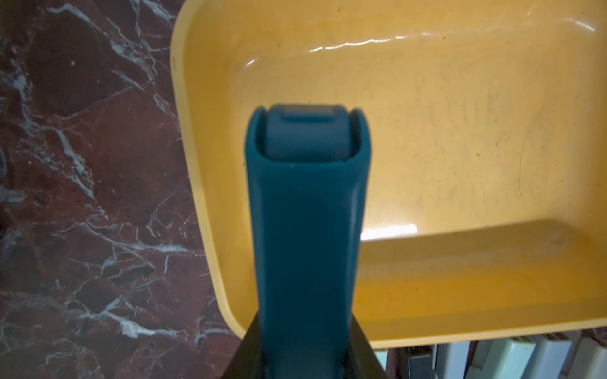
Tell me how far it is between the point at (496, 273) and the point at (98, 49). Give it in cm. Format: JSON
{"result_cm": 42.9}
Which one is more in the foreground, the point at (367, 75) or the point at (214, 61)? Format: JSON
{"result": "point at (214, 61)"}
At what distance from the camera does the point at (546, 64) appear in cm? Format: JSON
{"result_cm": 18.9}
